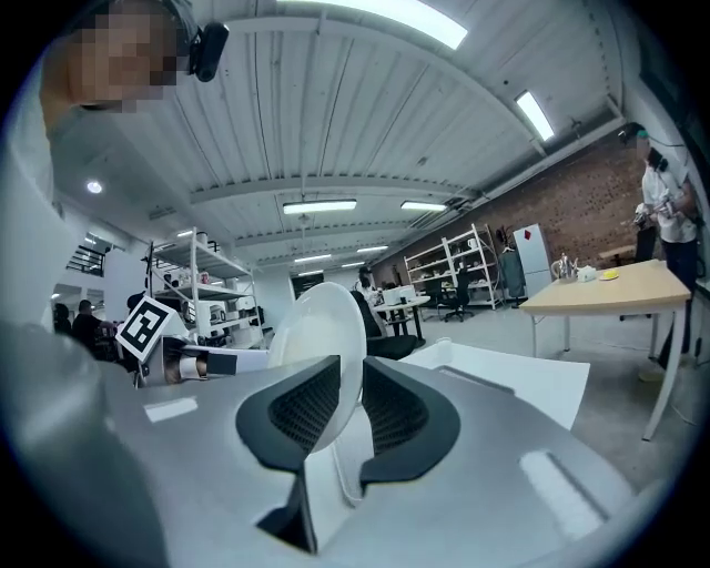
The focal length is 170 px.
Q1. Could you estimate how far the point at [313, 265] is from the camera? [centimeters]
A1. Estimated at 490.6 cm.

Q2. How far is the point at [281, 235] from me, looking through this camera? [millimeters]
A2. Close to 3573 mm.

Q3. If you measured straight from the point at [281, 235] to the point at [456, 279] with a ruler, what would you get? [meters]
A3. Estimated: 4.324 m.

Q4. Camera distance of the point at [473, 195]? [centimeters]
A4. About 303.6 cm.

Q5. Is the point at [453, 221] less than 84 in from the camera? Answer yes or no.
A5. No

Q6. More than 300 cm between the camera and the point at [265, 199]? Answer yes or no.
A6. No

